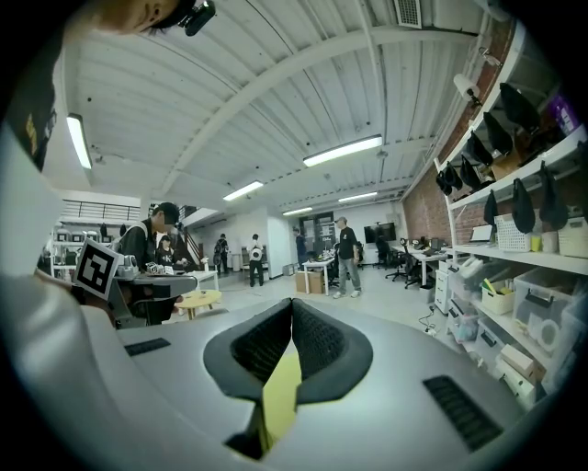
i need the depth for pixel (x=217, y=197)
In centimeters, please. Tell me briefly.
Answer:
Pixel (x=217, y=197) has a depth from the camera of 385.6cm.
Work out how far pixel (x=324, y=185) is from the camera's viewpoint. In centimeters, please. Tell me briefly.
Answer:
The distance from the camera to pixel (x=324, y=185) is 392.0cm.
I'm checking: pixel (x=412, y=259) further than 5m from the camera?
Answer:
no
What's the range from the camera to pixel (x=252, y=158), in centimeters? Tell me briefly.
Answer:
In camera coordinates, pixel (x=252, y=158) has a depth of 237.8cm.
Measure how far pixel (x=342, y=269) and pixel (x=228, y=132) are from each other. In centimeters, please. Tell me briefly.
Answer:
The distance of pixel (x=342, y=269) from pixel (x=228, y=132) is about 322.0cm.
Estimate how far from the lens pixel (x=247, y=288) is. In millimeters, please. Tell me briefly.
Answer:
Pixel (x=247, y=288) has a depth from the camera of 3897mm.
